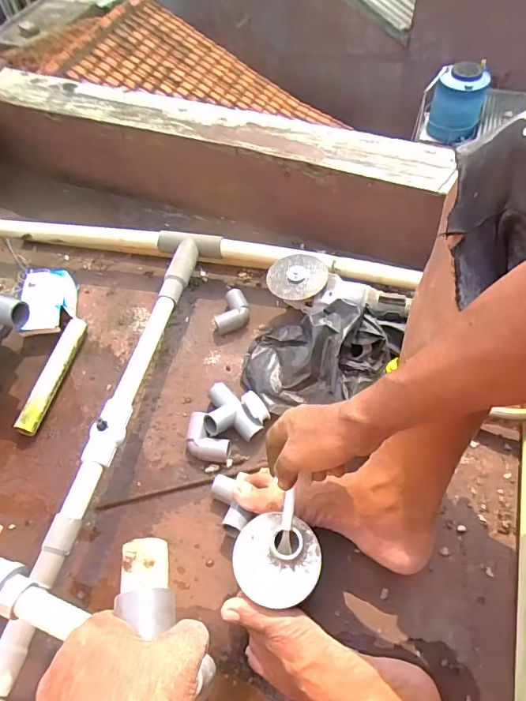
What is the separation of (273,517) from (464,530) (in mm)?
265

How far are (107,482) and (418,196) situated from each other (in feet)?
2.136

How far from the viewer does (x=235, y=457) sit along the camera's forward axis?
682mm

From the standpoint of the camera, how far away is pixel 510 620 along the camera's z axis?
55.3 cm

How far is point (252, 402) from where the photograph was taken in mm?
684

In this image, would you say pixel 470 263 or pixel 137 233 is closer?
pixel 470 263

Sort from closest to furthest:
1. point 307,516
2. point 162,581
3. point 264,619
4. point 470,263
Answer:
point 162,581 → point 470,263 → point 264,619 → point 307,516

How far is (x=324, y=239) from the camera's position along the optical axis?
883mm

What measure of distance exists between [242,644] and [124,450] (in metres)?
0.311

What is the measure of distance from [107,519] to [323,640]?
33.0 centimetres

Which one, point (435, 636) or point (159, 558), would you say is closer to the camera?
point (159, 558)

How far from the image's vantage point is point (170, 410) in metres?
0.727

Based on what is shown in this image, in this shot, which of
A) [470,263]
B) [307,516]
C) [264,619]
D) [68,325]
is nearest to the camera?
[470,263]

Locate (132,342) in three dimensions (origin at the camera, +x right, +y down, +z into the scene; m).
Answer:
(-0.230, -0.015, 0.802)

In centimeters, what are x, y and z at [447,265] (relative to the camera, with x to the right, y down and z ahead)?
(17.5, -8.1, 43.3)

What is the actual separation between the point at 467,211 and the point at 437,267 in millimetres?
58

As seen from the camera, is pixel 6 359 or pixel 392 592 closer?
pixel 392 592

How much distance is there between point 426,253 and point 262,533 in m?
0.564

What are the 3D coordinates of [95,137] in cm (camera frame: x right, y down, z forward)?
(-32.8, -41.6, 89.2)

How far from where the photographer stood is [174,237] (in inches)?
31.84

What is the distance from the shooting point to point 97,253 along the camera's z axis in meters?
0.910

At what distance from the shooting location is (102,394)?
0.751 m

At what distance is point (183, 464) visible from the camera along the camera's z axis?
0.677 meters
